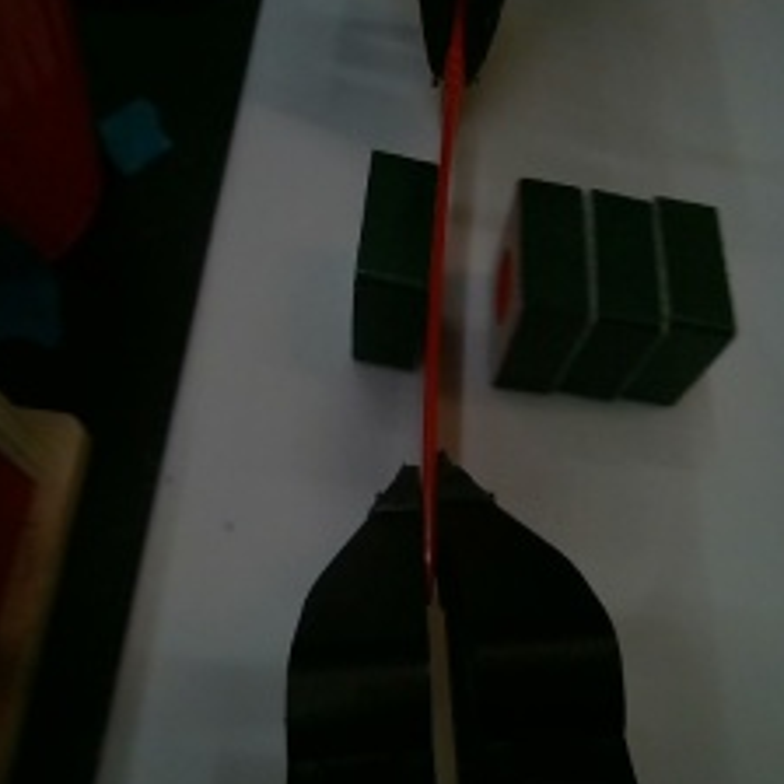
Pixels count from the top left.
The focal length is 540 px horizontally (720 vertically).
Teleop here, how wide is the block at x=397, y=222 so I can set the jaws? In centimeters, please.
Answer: Somewhere near 1.8 cm.
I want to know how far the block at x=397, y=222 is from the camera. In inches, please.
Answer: 5.4 in.
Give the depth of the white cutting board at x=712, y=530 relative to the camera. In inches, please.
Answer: I'd estimate 6.0 in.
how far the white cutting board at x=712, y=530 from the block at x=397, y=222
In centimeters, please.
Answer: Looks like 11.0 cm.
